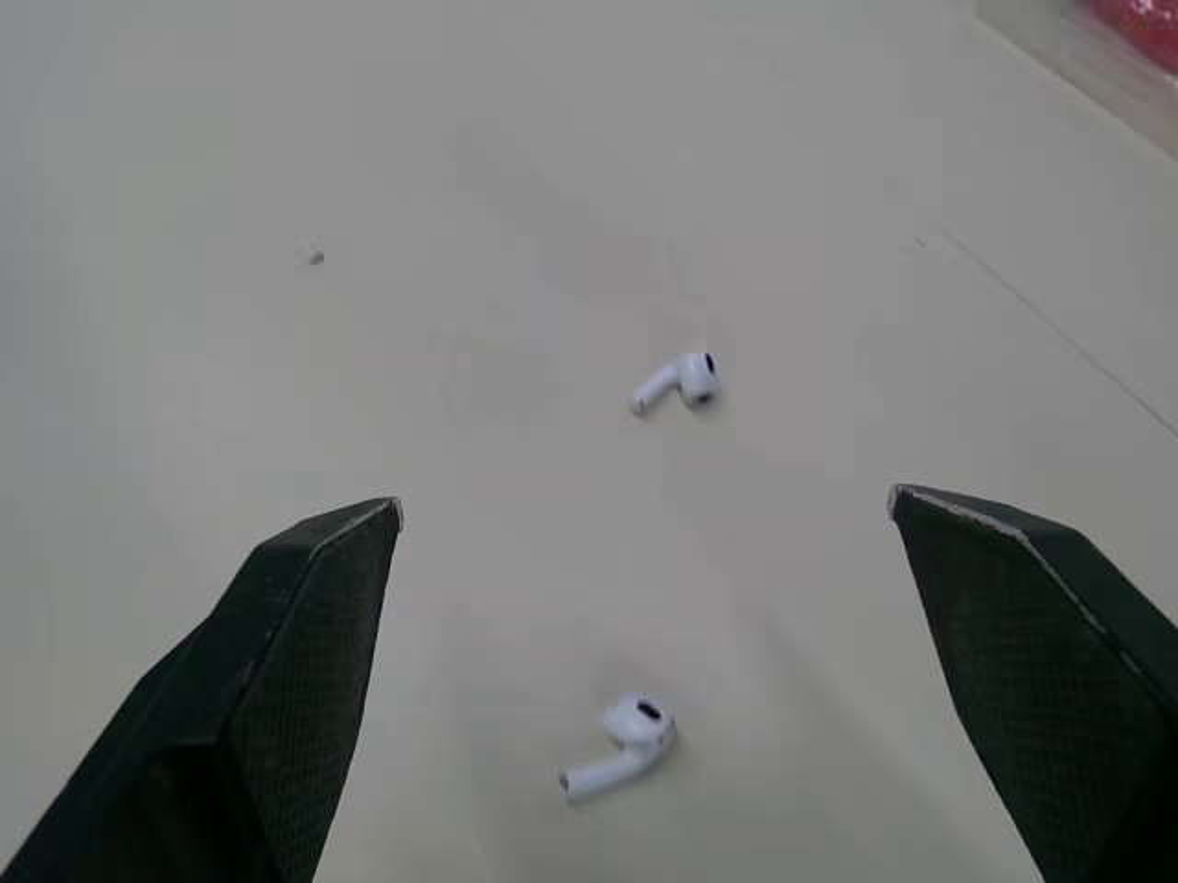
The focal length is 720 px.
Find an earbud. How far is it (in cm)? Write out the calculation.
Position in the image: (692, 372)
Opposite edges: (639, 387), (716, 378)
Apparent size = √((716 − 639)² + (387 − 378)²) = 78 px
Real size ≈ 2.5 cm
Distance = focal length × real size / apparent size = 720 × 2.5 / 78 = 23.1 cm
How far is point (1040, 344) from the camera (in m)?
0.26
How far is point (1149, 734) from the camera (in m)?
0.06
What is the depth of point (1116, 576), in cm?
6.8
